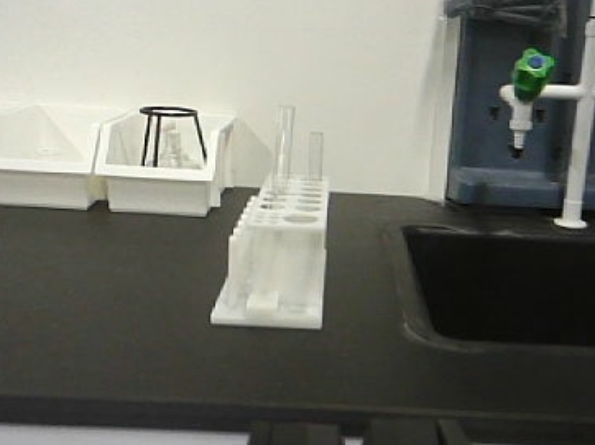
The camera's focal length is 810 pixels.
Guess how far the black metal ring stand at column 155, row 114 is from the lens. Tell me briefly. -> The black metal ring stand at column 155, row 114 is at a depth of 111.4 centimetres.
